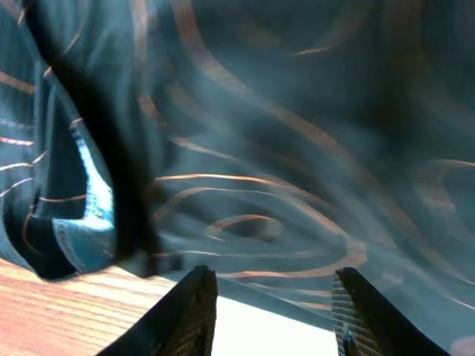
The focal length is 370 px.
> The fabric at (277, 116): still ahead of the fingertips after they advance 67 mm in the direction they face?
No.
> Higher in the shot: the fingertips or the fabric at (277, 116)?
The fabric at (277, 116).
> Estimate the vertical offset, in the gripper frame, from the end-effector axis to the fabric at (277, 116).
Up: 33 mm.
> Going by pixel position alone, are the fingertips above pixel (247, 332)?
Yes.
